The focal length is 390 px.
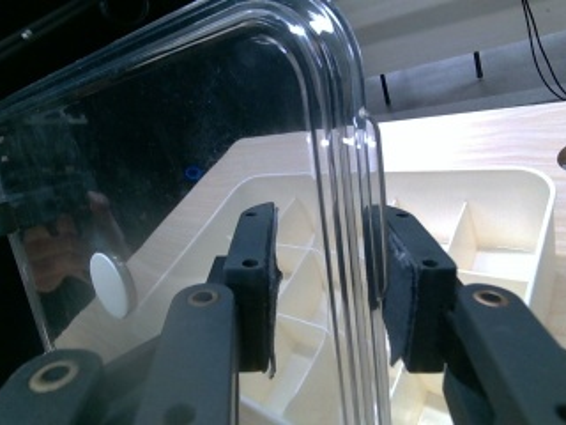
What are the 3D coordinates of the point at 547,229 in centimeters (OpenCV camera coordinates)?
(14.7, 0.9, 20.9)

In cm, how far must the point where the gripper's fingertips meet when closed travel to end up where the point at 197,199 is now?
8.4

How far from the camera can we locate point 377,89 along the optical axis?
1.97 m

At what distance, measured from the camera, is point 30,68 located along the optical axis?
1150 mm

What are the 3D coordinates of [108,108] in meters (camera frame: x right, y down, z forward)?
(-0.087, -0.051, 0.192)

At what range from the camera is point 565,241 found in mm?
273

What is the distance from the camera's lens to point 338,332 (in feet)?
0.30

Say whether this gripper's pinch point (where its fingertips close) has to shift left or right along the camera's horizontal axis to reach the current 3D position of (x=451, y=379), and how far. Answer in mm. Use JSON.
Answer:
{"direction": "right", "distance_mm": 20}

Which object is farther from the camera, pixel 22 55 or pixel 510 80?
pixel 510 80

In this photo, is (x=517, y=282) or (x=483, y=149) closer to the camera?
(x=517, y=282)

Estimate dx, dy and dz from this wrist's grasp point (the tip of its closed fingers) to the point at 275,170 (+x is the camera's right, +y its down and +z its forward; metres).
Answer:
(-0.014, -0.022, 0.029)

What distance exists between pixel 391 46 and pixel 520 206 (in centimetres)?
142.7

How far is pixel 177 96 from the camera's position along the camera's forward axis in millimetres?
162

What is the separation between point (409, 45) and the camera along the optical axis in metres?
1.46

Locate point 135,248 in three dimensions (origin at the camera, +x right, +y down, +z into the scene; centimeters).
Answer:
(-8.1, 2.0, 21.3)

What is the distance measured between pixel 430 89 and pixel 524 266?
1682 mm

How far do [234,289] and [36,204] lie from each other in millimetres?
251

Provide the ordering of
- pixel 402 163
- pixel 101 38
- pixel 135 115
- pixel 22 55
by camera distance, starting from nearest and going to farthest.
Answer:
1. pixel 135 115
2. pixel 402 163
3. pixel 22 55
4. pixel 101 38

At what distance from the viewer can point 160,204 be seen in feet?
0.63

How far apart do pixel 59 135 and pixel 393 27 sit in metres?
1.48

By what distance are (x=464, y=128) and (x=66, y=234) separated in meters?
0.40

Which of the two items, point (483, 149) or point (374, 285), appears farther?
point (483, 149)

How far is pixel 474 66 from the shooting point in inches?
66.45

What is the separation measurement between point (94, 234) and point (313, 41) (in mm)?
201

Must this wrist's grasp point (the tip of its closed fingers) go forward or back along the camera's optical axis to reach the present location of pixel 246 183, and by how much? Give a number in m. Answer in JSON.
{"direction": "forward", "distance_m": 0.045}

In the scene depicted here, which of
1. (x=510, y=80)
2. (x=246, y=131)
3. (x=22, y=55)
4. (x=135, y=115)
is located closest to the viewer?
(x=246, y=131)

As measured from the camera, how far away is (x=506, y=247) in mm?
284
